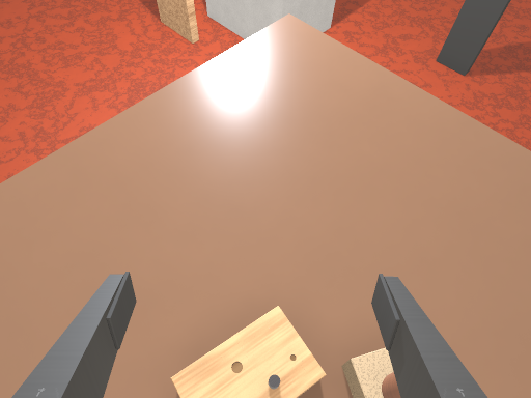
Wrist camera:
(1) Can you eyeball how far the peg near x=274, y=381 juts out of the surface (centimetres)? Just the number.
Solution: 1.1
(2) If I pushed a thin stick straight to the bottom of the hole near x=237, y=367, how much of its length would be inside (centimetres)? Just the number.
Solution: 0.5
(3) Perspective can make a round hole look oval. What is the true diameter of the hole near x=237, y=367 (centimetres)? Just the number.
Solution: 0.8
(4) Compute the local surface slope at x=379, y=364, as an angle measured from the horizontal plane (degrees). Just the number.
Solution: 0
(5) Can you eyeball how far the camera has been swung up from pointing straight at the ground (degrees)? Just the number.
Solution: 33
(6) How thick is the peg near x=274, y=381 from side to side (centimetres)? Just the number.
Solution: 0.8
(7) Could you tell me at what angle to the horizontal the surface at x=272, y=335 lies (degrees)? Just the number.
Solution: 0
